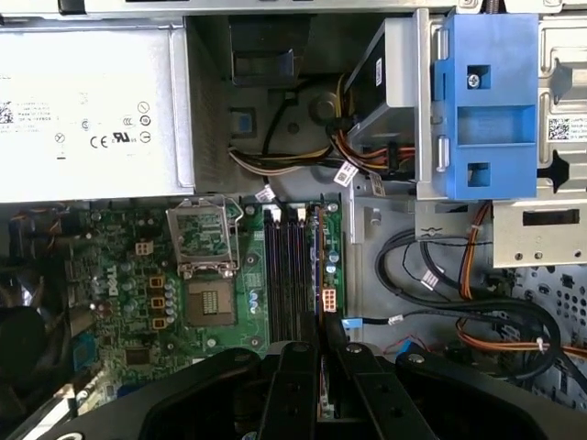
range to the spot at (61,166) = 6.6 inches
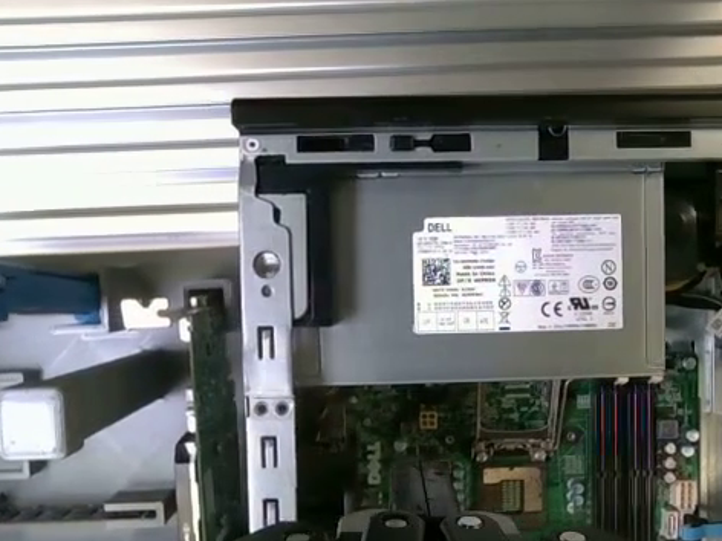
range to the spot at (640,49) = 14.8 inches
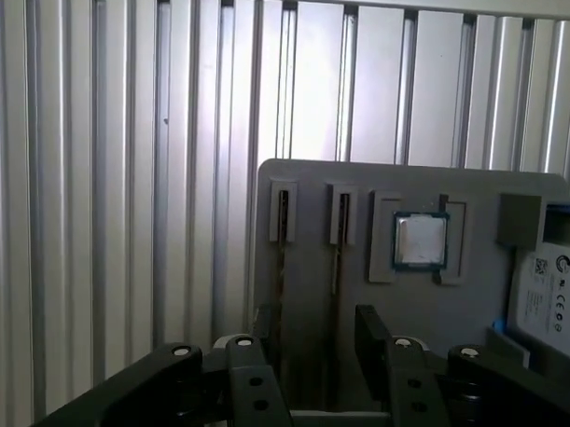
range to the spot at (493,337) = 9.5 inches
